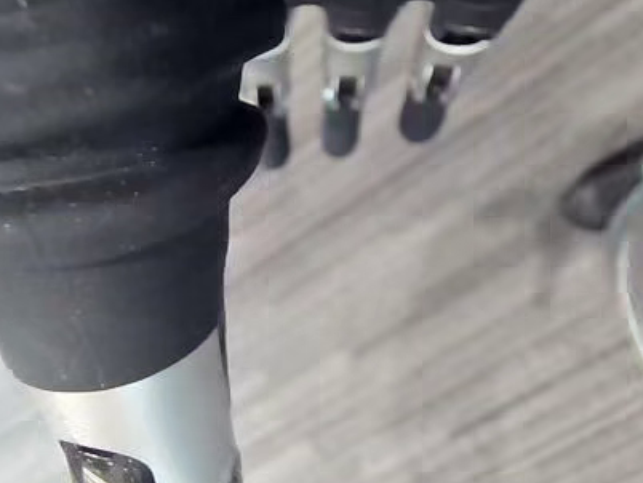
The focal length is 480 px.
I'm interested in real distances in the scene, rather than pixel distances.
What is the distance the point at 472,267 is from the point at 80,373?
52.3 centimetres

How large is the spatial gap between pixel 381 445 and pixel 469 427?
0.102 metres

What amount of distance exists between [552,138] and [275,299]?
35.6cm

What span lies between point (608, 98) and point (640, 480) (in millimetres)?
397

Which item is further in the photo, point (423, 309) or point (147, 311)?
point (423, 309)

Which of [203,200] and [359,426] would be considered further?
[359,426]

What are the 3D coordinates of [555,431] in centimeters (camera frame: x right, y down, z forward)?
(25.2, 20.3, 54.3)

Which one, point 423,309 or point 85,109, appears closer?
point 85,109

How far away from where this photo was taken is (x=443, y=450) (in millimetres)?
568

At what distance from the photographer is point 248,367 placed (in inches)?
23.52

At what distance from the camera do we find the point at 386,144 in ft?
1.792

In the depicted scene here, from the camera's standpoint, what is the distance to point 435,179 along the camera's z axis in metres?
0.543

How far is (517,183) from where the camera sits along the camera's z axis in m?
0.529

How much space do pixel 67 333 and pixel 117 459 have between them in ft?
0.077

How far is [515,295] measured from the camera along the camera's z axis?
1.782ft

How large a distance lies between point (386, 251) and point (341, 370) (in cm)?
14.9

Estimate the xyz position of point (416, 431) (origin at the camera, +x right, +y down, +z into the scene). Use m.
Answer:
(0.109, 0.217, 0.574)

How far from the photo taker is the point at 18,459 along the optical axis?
65.5 cm

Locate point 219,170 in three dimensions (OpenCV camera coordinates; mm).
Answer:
(-13, -9, 59)

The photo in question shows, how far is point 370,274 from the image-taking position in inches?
22.27

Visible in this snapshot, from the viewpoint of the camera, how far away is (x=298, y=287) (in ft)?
1.900
